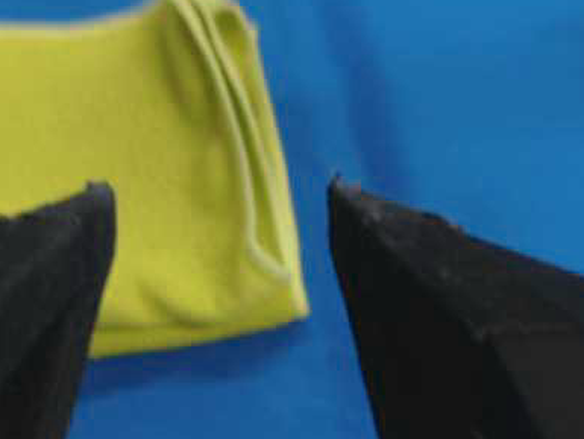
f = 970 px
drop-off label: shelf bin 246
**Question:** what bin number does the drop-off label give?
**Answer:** the label gives bin number 246.

**Question:** i need the depth for pixel (38, 73)
A rough figure will do. Tell me briefly.
**Answer:** I'd estimate 396 mm.

**Question:** I'm checking: the towel at (140, 176) further than 800 mm from the camera? Reply YES or NO.
**Answer:** NO

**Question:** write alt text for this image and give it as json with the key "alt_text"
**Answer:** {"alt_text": "a folded yellow cloth on a blue surface, seen between two dark gripper fingers"}

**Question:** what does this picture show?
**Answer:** a folded yellow cloth lies on a bright blue surface, with two dark gripper fingers reaching in from the bottom corners.

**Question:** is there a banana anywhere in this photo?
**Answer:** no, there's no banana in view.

